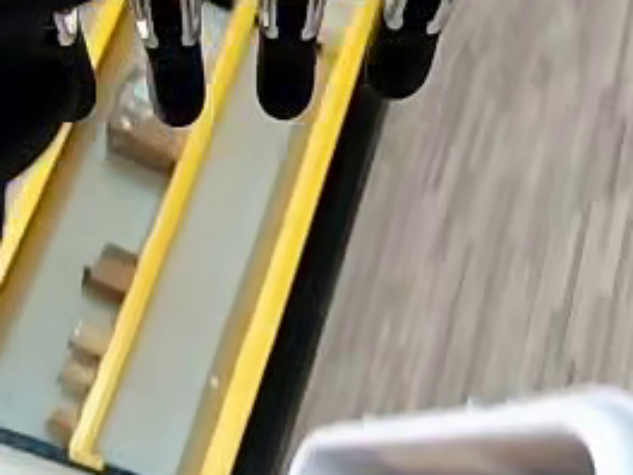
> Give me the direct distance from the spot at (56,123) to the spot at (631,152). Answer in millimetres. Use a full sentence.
A straight line from the spot at (56,123) to the spot at (631,152) would be 1083 millimetres long.
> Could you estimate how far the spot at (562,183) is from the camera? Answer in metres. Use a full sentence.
The camera is separated from the spot at (562,183) by 1.175 metres.
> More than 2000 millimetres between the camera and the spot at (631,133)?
No.
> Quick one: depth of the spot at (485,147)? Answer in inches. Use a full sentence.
The spot at (485,147) has a depth from the camera of 57.8 inches.
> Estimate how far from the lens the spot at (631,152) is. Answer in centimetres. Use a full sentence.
The spot at (631,152) lies at roughly 104.7 centimetres from the camera.
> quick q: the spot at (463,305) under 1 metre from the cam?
No.
